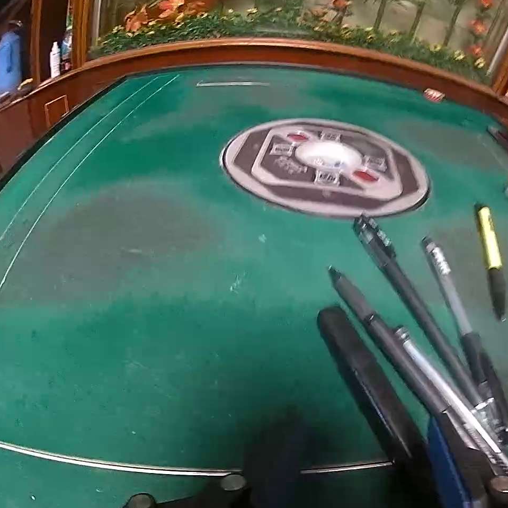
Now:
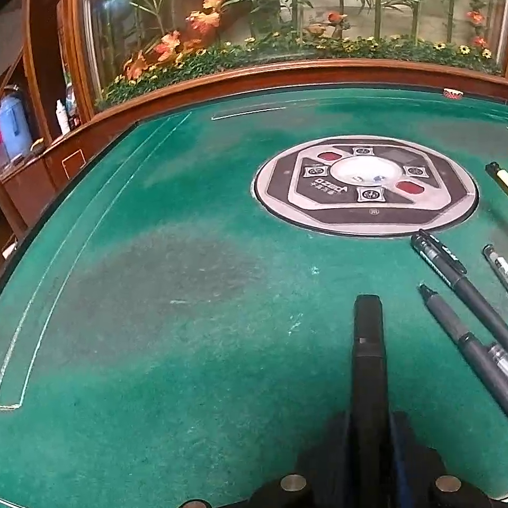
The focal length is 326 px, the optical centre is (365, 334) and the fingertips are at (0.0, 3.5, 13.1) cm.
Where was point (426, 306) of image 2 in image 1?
[334, 287]
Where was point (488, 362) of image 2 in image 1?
[393, 341]
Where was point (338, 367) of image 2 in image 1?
[267, 325]
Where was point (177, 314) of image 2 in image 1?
[134, 263]
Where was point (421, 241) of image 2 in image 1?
[362, 224]
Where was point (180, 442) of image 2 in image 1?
[123, 378]
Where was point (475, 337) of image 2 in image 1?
[381, 318]
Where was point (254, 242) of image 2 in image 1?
[212, 207]
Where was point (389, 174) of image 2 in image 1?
[349, 161]
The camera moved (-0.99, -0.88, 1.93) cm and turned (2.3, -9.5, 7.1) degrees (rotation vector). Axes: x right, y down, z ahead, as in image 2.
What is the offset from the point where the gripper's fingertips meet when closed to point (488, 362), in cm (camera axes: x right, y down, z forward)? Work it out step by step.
In image 1: (393, 341)
Lens distortion: too large to triangulate
Estimated depth ≈ 14.4 cm
Right of the camera ≈ 5.7 cm
Down from the camera ≈ 1.3 cm
Offset = (right, down, depth) - fingertips = (5.7, 1.3, 14.4) - (0.0, 3.5, 13.1) = (5.7, -2.2, 1.3) cm
Would closing now pinch that exact spot? no
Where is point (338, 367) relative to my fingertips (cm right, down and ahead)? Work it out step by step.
In image 1: (267, 325)
Lens distortion: small
With the camera's turn undone = (267, 325) rotated by (-2.3, 9.5, -7.1) degrees = (324, 347)
Disparity in y = 347 - 367 = -20 px
Pixels from centre = 347 - 334 = 13 px
Depth = (focal length * move down - pixels from centre * move ahead) / disparity = (326 * (-0.88) - 13 * 1.93) / (-20) = (-286.88 - 25.09) / (-20) = -311.97 / (-20) = 15.6 cm
Right of the camera = (x - centre x) * depth / focal length = (338 - 365) * 15.6 / 326 = -1.3 cm
Down from the camera = (y - centre y) * depth / focal length = (367 - 334) * 15.6 / 326 = 1.6 cm
Offset = (right, down, depth) - fingertips = (-1.3, 1.6, 15.6) - (0.0, 3.5, 13.1) = (-1.3, -1.9, 2.5) cm
Would closing now pinch that exact spot? no
